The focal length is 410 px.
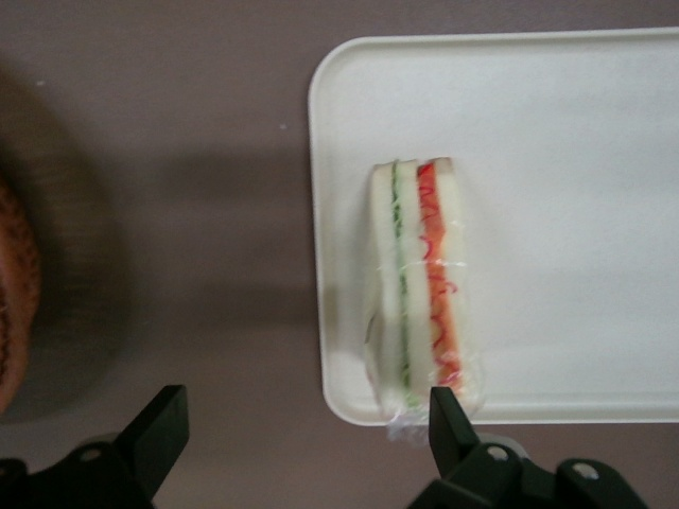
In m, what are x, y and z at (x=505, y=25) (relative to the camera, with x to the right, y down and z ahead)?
(0.094, -0.134, 0.235)

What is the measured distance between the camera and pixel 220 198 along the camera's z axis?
0.27 m

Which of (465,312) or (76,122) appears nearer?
(465,312)

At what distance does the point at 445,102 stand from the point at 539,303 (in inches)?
6.10

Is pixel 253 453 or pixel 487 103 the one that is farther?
pixel 253 453

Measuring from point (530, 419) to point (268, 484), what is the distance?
0.744 ft

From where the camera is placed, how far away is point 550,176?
262mm

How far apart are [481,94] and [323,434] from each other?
27.7 cm

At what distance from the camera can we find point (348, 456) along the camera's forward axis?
1.130ft

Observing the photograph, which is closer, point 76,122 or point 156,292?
point 76,122

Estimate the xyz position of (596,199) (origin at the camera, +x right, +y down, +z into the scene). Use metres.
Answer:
(0.166, -0.039, 0.266)

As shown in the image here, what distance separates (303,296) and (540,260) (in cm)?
16.6

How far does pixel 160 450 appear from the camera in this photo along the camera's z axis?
0.414ft

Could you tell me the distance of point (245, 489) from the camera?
1.180ft

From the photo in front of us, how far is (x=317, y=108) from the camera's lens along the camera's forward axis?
0.812ft

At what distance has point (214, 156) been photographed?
26.3cm

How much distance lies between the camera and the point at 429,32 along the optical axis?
0.24 meters
